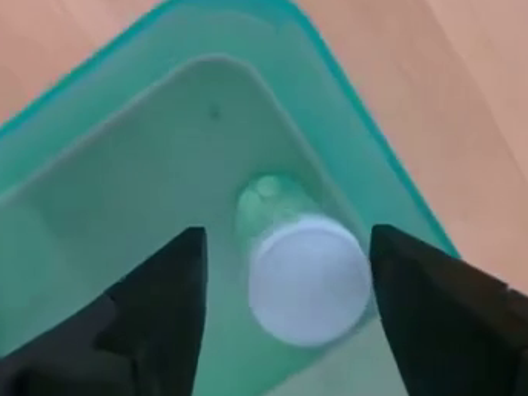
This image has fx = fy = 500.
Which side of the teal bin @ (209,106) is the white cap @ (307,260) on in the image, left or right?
Right.
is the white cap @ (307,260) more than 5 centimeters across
No.
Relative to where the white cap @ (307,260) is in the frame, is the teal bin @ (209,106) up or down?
Up.
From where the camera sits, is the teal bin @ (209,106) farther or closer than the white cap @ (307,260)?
Farther.
